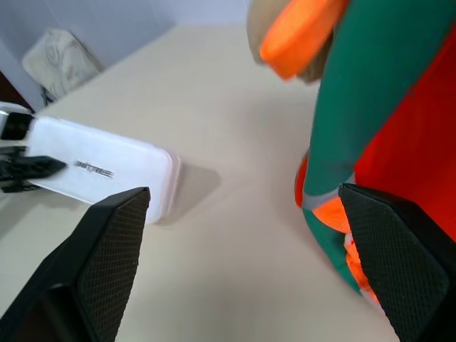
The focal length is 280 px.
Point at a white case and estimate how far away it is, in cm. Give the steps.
Position in the image: (108, 164)
Opposite edges: (89, 203), (112, 134)
Apparent size = √((112 - 89)² + (203 - 134)²) = 73 px
True size ≈ 8.1 cm
Depth = focal length × true size / apparent size = 280 × 8.1 / 73 = 31.1 cm
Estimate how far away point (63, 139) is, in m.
0.331
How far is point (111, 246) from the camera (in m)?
0.069
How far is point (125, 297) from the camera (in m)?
0.078
